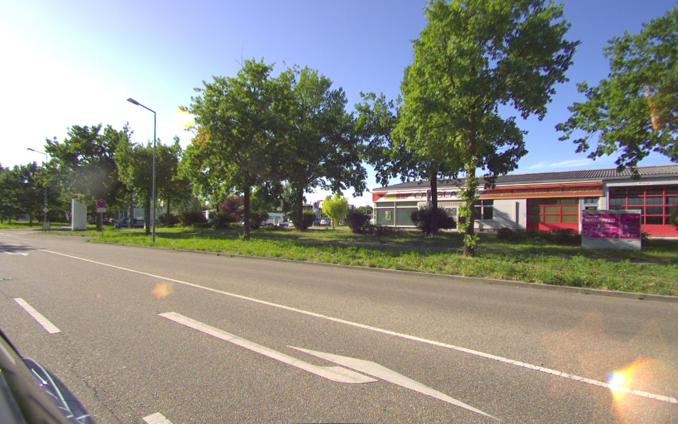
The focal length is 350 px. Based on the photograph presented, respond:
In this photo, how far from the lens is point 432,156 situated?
1520cm

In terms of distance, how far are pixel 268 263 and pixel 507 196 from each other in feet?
75.4

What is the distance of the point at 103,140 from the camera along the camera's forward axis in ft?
117

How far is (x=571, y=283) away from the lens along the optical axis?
8.44m

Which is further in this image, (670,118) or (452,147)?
(670,118)

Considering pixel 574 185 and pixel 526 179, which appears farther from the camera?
pixel 526 179

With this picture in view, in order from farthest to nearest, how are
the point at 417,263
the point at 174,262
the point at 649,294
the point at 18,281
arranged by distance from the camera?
the point at 174,262 → the point at 417,263 → the point at 18,281 → the point at 649,294

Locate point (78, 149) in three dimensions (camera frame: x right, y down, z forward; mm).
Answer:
(-23153, -5348, 31943)

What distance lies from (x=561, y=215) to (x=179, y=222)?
143 ft

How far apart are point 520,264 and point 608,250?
675 centimetres

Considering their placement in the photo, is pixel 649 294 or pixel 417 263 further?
pixel 417 263

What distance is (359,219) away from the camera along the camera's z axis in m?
26.2

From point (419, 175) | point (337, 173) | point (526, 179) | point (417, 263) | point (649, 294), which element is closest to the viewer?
point (649, 294)

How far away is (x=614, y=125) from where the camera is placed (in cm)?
1482

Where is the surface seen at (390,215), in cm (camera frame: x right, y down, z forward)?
(585, 44, 3630)

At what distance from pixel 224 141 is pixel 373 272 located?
32.6ft

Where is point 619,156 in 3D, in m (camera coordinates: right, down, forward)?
(15.06, -2.78, 18.53)

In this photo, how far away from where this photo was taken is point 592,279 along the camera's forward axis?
851cm

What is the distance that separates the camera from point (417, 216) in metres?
22.6

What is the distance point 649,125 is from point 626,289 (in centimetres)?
1348

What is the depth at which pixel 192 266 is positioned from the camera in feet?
40.3

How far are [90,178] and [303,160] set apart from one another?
2517cm

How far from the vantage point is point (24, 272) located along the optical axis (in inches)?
404
